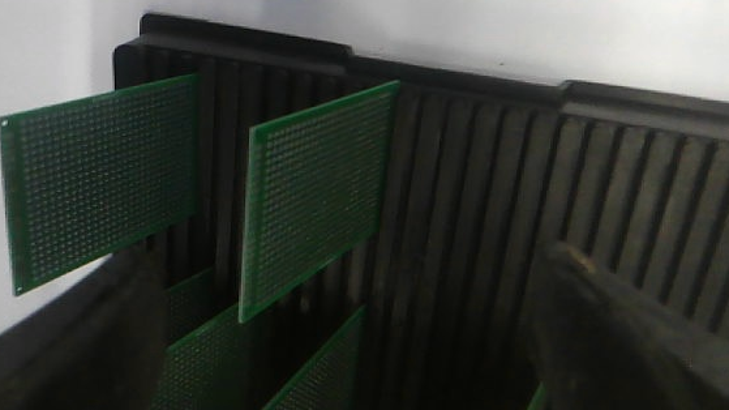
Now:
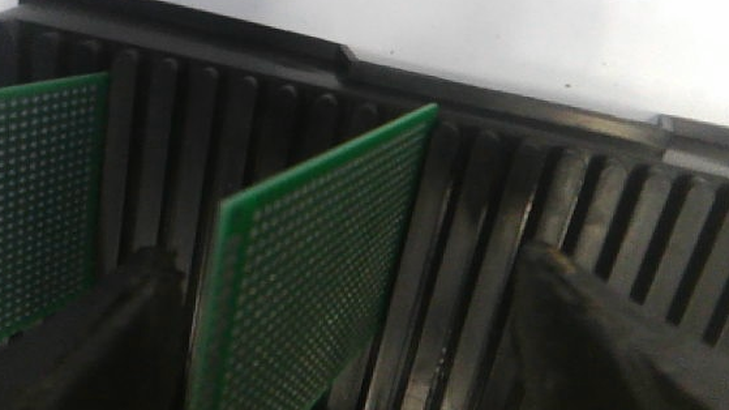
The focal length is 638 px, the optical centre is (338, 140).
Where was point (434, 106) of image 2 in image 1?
[397, 81]
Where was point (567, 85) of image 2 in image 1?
[501, 63]
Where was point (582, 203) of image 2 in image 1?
[497, 138]
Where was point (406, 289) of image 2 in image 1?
[391, 202]
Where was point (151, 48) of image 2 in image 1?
[223, 57]
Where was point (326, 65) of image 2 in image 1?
[334, 60]
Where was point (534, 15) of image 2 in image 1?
[474, 17]
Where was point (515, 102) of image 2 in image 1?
[459, 77]
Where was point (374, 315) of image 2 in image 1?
[371, 219]
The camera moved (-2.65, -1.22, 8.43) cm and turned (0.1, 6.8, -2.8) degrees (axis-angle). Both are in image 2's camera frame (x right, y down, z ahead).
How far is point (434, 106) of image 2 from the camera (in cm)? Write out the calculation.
Same point in image 1: (397, 81)
Lens distortion: small
With the camera's turn undone = (397, 81) rotated by (-0.1, -6.8, 2.8) degrees = (324, 83)
Parallax in x = 324 − 434 = -110 px
Pixels from centre = 324 − 338 = -14 px
Depth = (focal length × move right − pixels from centre × move ahead) / parallax = (638 × (-2.65) − (-14) × 8.43) / (-110) = (-1690.7 − (-118.02)) / (-110) = -1572.68 / (-110) = 14.3 cm
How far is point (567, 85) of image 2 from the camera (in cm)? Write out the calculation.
Same point in image 1: (501, 63)
Lens distortion: small
With the camera's turn undone = (501, 63) rotated by (-0.1, -6.8, 2.8) degrees = (426, 72)
Parallax in x = 426 − 567 = -141 px
Pixels from centre = 426 − 338 = 88 px
Depth = (focal length × move right − pixels from centre × move ahead) / parallax = (638 × (-2.65) − 88 × 8.43) / (-141) = (-1690.7 − 741.84) / (-141) = -2432.54 / (-141) = 17.3 cm
